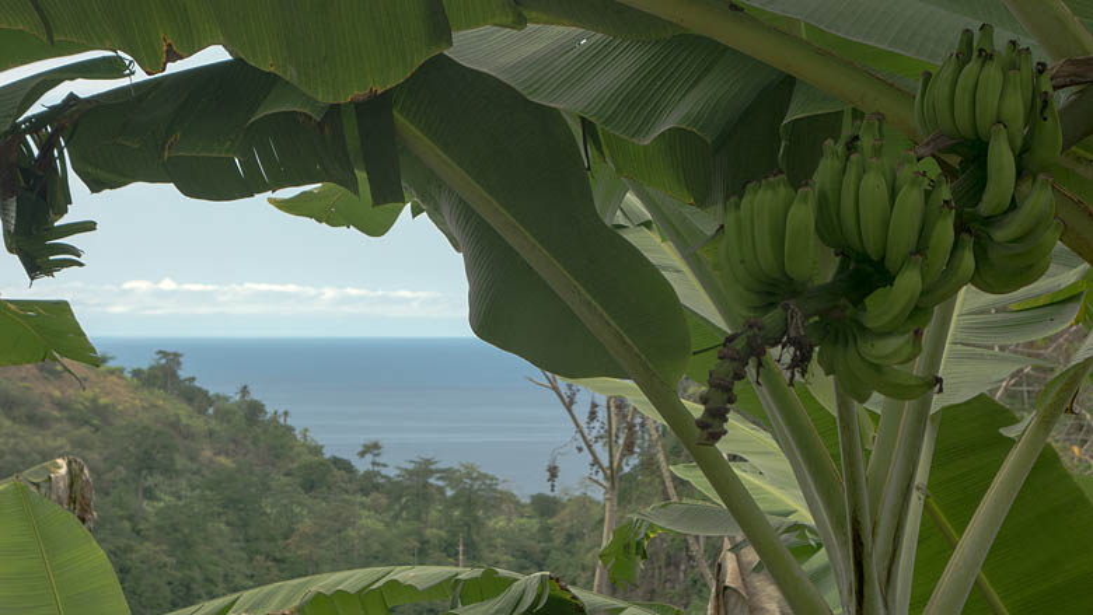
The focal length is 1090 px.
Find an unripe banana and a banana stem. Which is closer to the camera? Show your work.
Unripe banana: pixel (828, 196), depth ~ 136.8 cm
Banana stem: pixel (910, 441), depth ~ 182.7 cm
Compare the depths: 136.8 < 182.7
Closer: unripe banana
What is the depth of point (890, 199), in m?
1.337
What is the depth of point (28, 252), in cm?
193.4
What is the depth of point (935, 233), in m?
1.289
